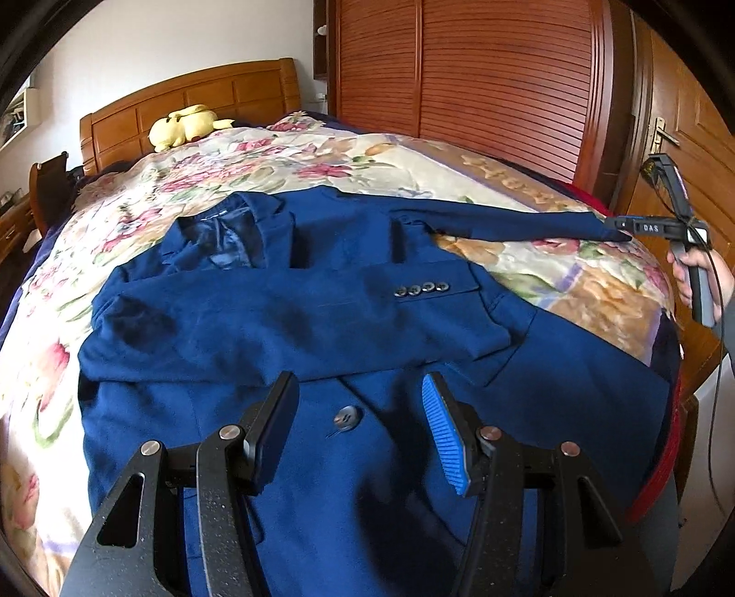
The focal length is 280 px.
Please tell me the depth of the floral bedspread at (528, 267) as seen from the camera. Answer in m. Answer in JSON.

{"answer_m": 0.350}

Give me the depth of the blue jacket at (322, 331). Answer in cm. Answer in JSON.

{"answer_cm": 25.4}

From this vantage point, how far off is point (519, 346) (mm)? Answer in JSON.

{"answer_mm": 229}

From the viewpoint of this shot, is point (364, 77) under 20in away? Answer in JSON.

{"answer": false}

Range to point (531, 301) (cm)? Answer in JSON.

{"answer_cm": 28.7}

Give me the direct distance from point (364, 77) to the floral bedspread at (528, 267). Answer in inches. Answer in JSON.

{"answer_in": 49.8}

